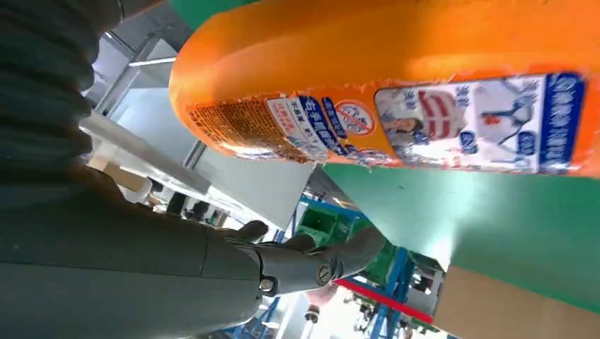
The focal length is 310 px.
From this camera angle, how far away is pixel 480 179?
23.3 cm

